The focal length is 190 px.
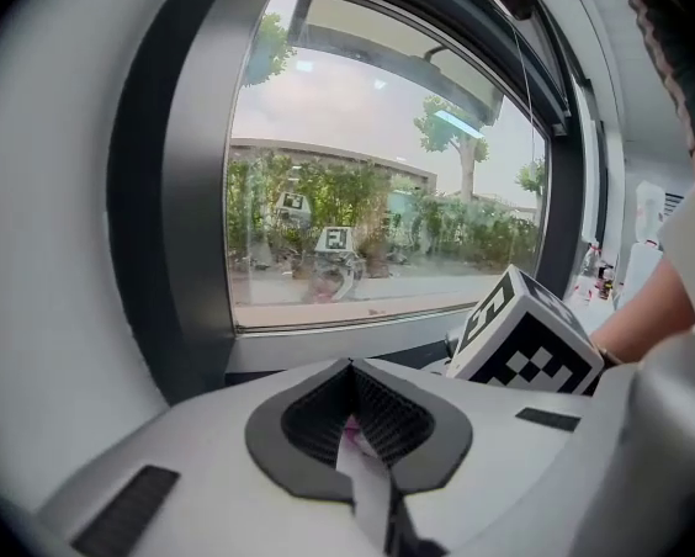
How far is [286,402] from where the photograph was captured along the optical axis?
6.4cm

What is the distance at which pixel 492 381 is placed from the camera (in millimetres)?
75

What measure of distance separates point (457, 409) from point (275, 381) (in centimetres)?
7.7

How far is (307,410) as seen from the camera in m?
0.07

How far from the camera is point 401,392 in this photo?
69 millimetres

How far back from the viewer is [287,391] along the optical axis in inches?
2.81

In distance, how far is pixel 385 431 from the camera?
7.6cm

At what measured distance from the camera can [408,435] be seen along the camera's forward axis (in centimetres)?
6.3

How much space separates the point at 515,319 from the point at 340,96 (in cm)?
41.0

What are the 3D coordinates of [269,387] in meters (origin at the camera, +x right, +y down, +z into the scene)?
(-0.035, 0.049, 0.073)

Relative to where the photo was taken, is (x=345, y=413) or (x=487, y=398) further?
(x=345, y=413)

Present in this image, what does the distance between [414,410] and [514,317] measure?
6.2cm

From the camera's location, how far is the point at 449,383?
0.07m

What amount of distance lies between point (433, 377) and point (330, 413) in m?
0.05

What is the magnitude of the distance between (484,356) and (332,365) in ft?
0.26

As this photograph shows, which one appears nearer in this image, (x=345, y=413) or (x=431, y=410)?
(x=431, y=410)

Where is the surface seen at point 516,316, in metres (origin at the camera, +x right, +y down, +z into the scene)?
(0.079, 0.018, 0.069)

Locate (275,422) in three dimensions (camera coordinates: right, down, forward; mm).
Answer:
(-25, 50, 53)

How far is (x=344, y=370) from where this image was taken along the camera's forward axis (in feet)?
0.31
